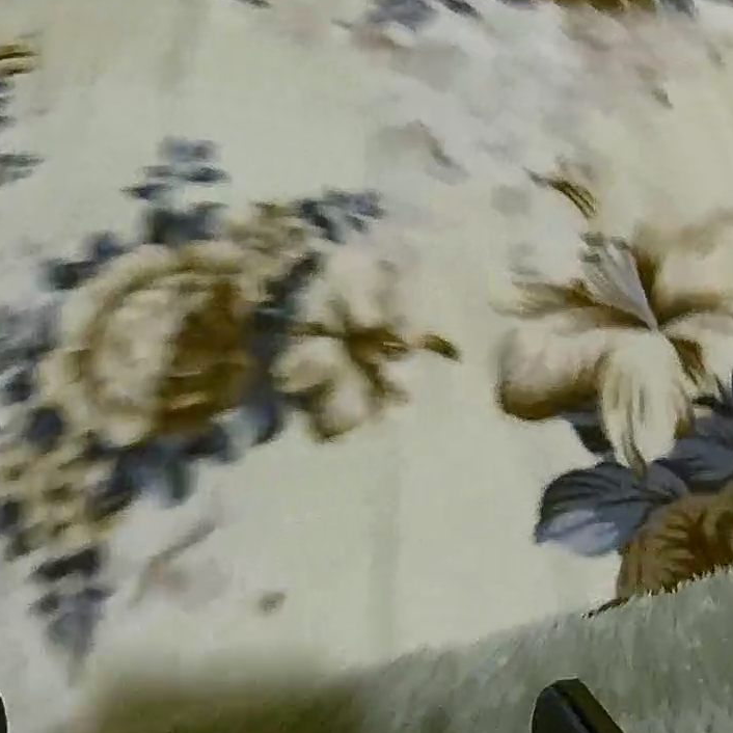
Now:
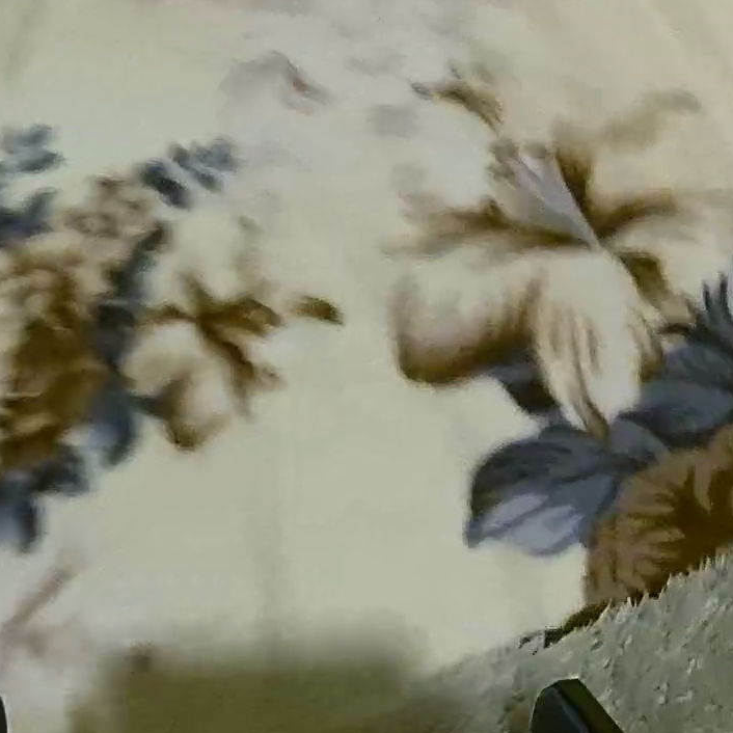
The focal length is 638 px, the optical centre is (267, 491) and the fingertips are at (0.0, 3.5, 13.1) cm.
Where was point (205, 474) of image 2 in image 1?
[338, 461]
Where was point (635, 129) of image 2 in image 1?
[699, 237]
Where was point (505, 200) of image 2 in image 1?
[591, 282]
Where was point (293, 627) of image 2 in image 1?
[398, 588]
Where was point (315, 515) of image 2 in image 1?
[423, 504]
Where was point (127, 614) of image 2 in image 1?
[261, 563]
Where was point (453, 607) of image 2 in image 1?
[518, 586]
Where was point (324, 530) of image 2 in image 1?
[429, 516]
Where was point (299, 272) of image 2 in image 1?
[427, 314]
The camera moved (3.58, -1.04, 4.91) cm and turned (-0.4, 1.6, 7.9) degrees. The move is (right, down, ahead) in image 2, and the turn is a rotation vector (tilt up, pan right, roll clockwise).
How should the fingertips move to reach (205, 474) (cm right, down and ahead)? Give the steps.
Same point in image 1: (338, 461)
Lens distortion: small
With the camera's turn undone = (338, 461) rotated by (0.4, -1.6, -7.9) degrees = (315, 448)
Disparity in x = 315 - 205 = 110 px
Pixels from centre = 315 - 267 = 48 px
Depth = (focal length * move right - pixels from centre * move ahead) / disparity = (638 * 3.58 - 48 * 4.91) / 110 = (2284.04 - 235.68) / 110 = 2048.36 / 110 = 18.6 cm
Right of the camera = (x - centre x) * depth / focal length = (205 - 267) * 18.6 / 638 = -1.8 cm
Down from the camera = (y - centre y) * depth / focal length = (474 - 491) * 18.6 / 638 = -0.5 cm
From the fingertips = (right, down, depth) - fingertips = (-1.8, -0.5, 18.6) - (0.0, 3.5, 13.1) = (-1.8, -4.0, 5.5) cm
Would closing now pinch that exact spot? no
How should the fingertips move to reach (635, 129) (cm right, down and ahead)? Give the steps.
Same point in image 1: (699, 237)
Lens distortion: large, but it mostly cancels out here
With the camera's turn undone = (699, 237) rotated by (0.4, -1.6, -7.9) degrees = (636, 181)
Disparity in y = 181 - 129 = 52 px
Pixels from centre = 181 - 491 = -310 px
Depth = (focal length * move down - pixels from centre * move ahead) / disparity = (638 * (-1.04) - (-310) * 4.91) / 52 = (-663.52 - (-1522.1)) / 52 = 858.58 / 52 = 16.5 cm
Right of the camera ≈ 12.6 cm
Down from the camera ≈ -12.4 cm
From the fingertips = (right, down, depth) - fingertips = (12.6, -12.4, 16.5) - (0.0, 3.5, 13.1) = (12.6, -15.9, 3.4) cm
Would closing now pinch that exact spot? no
